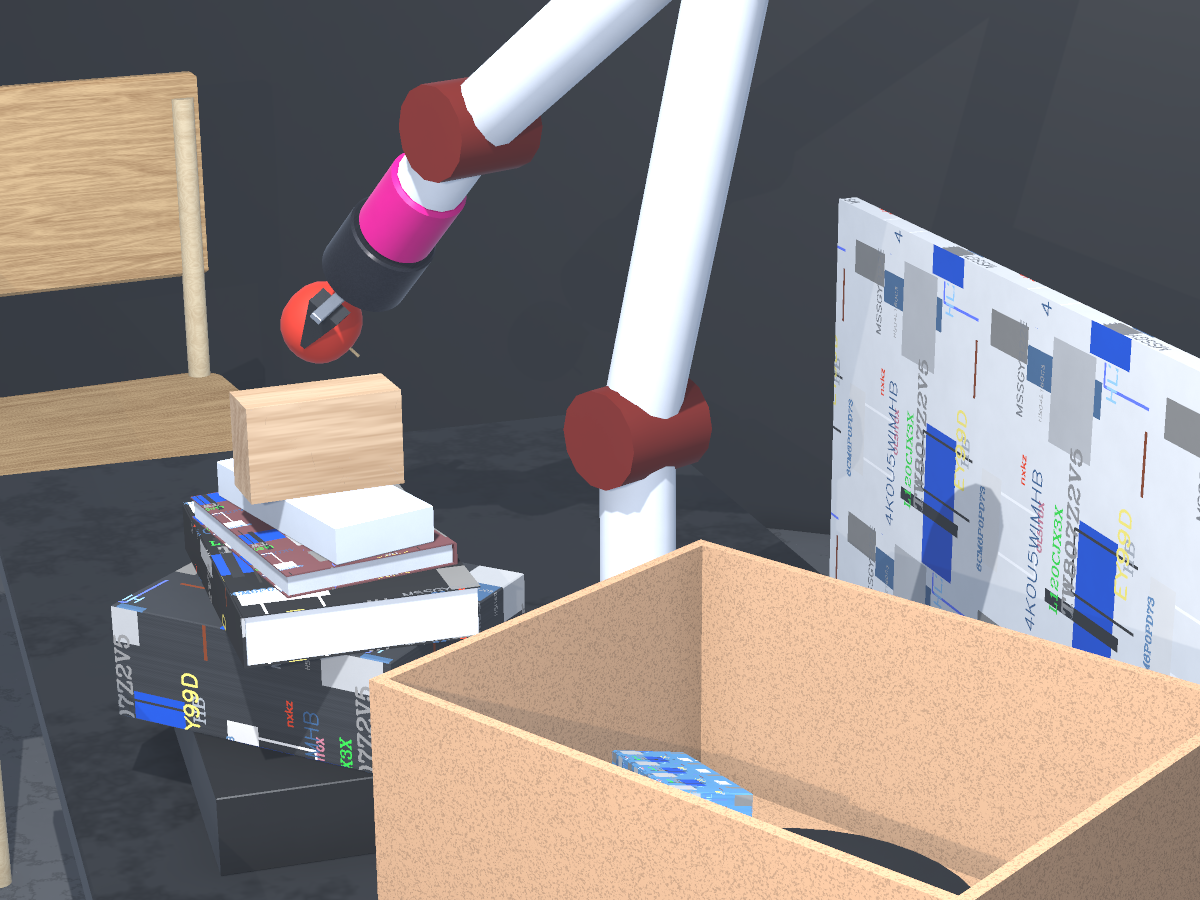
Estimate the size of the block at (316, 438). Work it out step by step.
Actual size ≈ 10.9 cm
Edges: (233, 448), (401, 428)
Size in pixels = √((401 - 233)² + (448 - 428)²) = 169 px
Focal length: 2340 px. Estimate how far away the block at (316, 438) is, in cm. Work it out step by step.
Depth = focal length × actual size / size in pixels = 2340 × 10.9 / 169 = 150.9 cm
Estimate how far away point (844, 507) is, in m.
2.493
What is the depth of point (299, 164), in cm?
388.8
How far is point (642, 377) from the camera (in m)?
1.638
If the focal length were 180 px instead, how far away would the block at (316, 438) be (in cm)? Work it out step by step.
Depth = focal length × actual size / size in pixels = 180 × 10.9 / 169 = 11.6 cm
